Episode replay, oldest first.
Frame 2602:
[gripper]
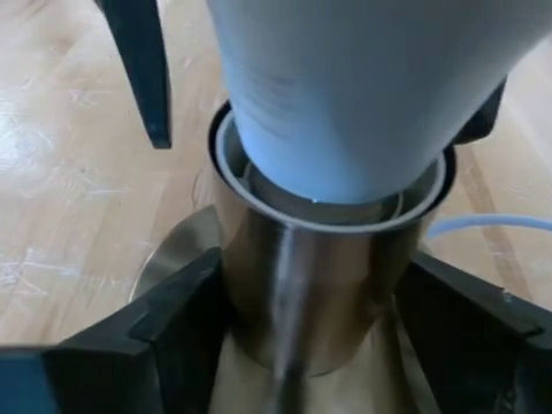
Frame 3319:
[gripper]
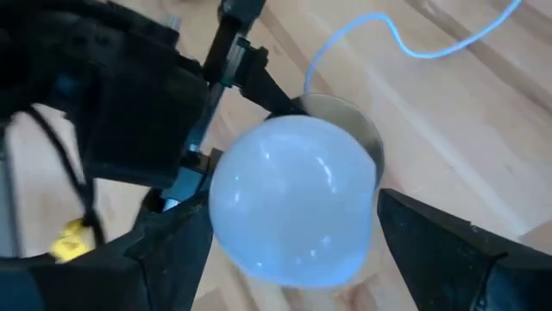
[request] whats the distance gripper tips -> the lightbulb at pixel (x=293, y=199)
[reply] 2.2 centimeters
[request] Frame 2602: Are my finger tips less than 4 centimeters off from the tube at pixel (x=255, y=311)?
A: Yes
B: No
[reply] A
